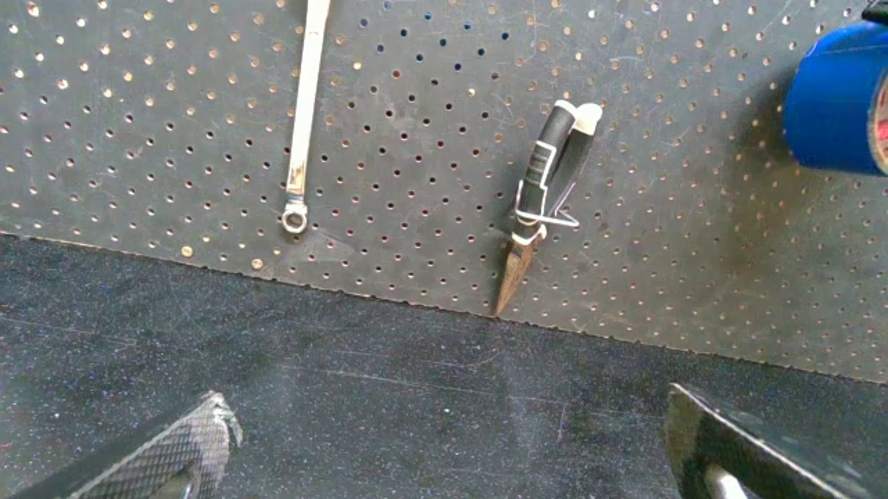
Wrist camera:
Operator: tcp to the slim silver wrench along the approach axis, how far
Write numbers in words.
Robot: Twenty-three centimetres
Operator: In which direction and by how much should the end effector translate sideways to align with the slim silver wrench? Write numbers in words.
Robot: Twelve centimetres to the left
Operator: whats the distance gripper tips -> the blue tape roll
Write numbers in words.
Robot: Thirty-four centimetres
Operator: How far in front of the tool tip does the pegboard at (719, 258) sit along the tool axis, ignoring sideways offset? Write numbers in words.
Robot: Twenty-seven centimetres
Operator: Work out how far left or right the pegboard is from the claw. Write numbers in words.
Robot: Twenty-two centimetres to the right
